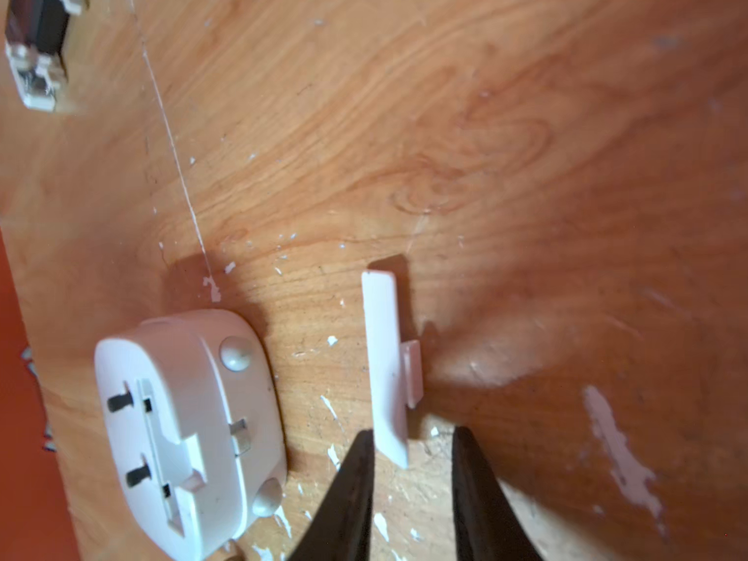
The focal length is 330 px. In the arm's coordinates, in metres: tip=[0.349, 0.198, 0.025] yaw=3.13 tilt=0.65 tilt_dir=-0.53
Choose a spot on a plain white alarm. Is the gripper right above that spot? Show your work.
Plain white alarm: pixel (193, 379)
Going straight down, the gripper lands at: (437, 426)
Offset right in the image ≈ -0.088 m
Offset up in the image ≈ 0.002 m
Image right, in the arm's axes = (cos(yaw), sin(yaw)) = (cos(3.13), sin(3.13)) = (-1.000, 0.012)
Image up, in the arm's axes = (-sin(yaw), cos(yaw)) = (-0.012, -1.000)
Move = offset right · image right + offset up · image up = -0.088 · (-1.000, 0.012) + 0.002 · (-0.012, -1.000) = (0.088, -0.003) m
Target = tip + move = (0.349, 0.198) + (0.088, -0.003) = (0.437, 0.195) m
Distance to move = √(0.088² + (-0.003)²) = 0.088 m
Lined up (within 0.02 m)? 0.088 ≥ 0.02, so no
